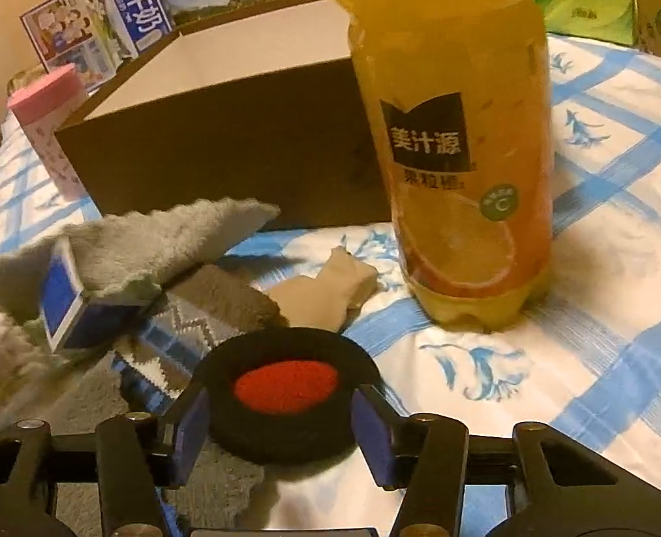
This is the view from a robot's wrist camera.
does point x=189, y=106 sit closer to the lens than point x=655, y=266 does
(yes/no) No
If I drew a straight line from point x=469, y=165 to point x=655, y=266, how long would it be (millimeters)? 154 millimeters
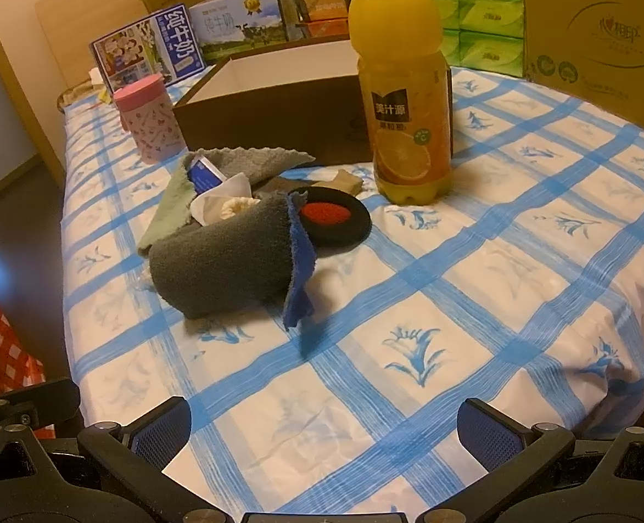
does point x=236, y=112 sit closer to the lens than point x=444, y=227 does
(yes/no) No
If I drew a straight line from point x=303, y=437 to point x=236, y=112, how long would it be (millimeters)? 381 millimeters
